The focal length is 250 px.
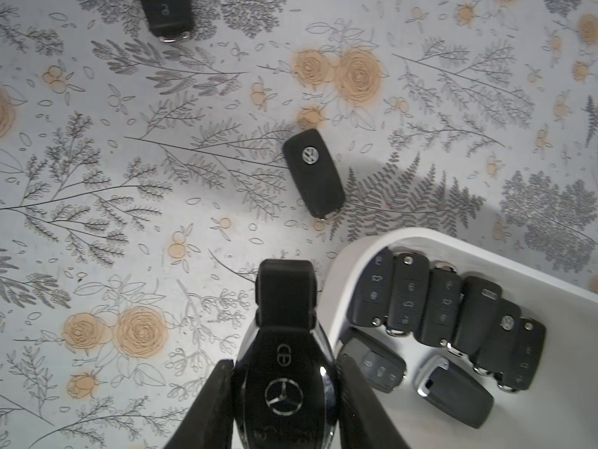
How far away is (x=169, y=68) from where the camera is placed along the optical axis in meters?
0.19

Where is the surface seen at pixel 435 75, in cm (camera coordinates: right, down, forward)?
(12.3, -12.6, 23.9)

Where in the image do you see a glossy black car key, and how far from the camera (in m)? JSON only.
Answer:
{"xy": [286, 383], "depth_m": 0.080}

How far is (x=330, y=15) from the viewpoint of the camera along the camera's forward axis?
21.4 centimetres

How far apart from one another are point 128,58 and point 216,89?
0.07 m

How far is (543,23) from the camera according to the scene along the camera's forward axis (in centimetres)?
26.2

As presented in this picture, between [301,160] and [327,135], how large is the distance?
4.0cm

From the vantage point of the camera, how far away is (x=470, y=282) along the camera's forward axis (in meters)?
0.23

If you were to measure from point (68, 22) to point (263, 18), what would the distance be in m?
0.14

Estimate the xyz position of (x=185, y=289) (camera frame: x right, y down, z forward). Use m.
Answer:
(-0.091, 0.049, 0.197)

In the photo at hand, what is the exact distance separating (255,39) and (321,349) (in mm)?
217

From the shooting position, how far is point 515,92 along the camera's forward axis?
25.9 cm

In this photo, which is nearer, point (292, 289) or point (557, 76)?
point (292, 289)

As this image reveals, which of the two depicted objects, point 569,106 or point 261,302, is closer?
point 261,302

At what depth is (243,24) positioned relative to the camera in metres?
0.20

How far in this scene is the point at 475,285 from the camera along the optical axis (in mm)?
233

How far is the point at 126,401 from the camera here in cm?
19.0

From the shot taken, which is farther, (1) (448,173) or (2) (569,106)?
(2) (569,106)
